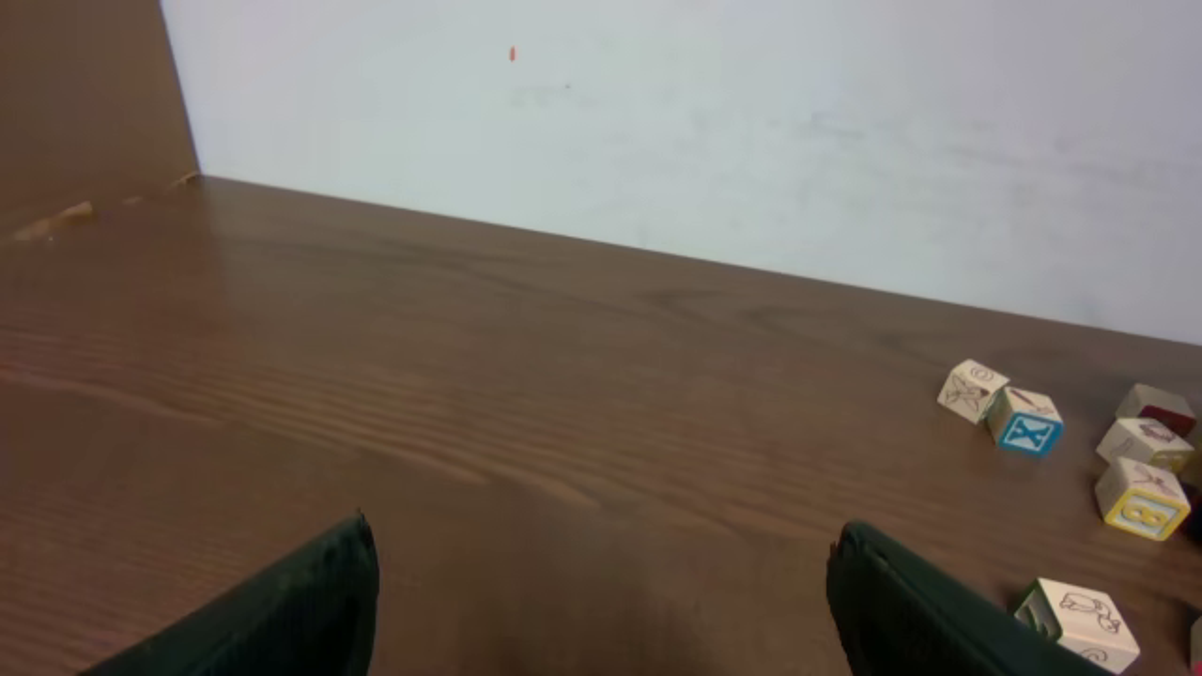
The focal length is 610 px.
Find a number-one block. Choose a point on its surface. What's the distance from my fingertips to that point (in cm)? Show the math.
Where the fingertips would meet: at (598, 555), depth: about 9.5 cm
Number-one block: at (1024, 415), depth: about 39.1 cm
Ahead = object depth - fingertip depth = 39.1 - 9.5 = 29.6 cm
Right of the fingertips: about 27.2 cm
Down from the fingertips: about 1.6 cm
Straight-line distance = sqrt(ahead^2 + right^2 + down^2) = sqrt(29.6^2 + 27.2^2 + 1.6^2) = 40.2 cm
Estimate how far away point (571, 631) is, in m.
0.26
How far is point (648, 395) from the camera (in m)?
0.41
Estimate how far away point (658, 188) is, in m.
0.58
